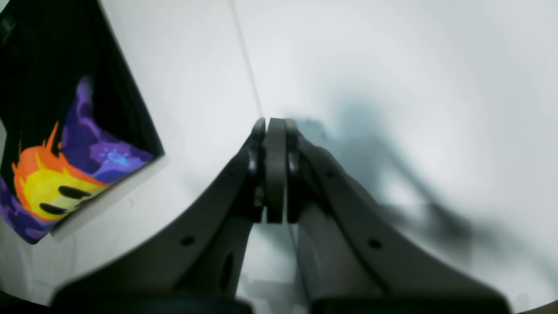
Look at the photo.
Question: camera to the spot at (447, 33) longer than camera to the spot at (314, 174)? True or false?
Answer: true

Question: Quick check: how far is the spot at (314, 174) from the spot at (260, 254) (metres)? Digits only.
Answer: 0.102

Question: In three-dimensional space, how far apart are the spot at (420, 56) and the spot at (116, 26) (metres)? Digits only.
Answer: 0.230

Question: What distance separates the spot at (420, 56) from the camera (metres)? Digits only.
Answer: 0.126

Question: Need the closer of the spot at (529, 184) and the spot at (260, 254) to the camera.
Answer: spot at (529, 184)

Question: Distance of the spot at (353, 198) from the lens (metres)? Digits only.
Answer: 0.073

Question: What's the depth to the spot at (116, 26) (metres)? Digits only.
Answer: 0.198

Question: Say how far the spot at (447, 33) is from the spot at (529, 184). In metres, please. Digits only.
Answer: 0.084

